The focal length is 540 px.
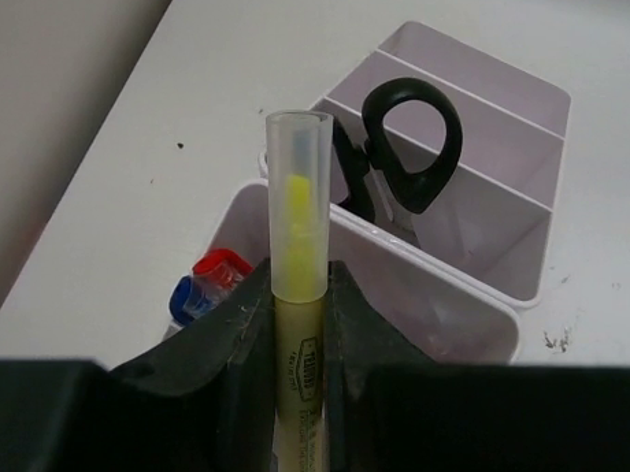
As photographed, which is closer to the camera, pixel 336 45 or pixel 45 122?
pixel 45 122

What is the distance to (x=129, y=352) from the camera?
271 millimetres

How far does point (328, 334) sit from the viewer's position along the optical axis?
3.67 inches

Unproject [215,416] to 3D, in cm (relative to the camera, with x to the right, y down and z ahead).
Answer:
(-1.2, 2.1, 6.3)

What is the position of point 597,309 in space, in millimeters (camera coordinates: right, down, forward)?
(155, 40, 292)

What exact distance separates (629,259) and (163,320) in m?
0.261

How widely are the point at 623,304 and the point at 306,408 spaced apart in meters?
0.240

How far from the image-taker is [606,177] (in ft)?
1.061

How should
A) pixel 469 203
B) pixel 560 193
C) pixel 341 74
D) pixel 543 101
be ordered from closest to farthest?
pixel 469 203 → pixel 543 101 → pixel 560 193 → pixel 341 74

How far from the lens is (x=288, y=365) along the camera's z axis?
12.3cm

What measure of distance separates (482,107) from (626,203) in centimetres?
14.9

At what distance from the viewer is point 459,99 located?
232mm

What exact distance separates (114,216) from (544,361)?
24.4 cm

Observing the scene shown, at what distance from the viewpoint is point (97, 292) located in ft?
0.925

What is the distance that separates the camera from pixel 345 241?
0.528ft

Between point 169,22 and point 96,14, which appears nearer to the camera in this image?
point 96,14

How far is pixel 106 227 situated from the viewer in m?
0.295

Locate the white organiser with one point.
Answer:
[490,283]
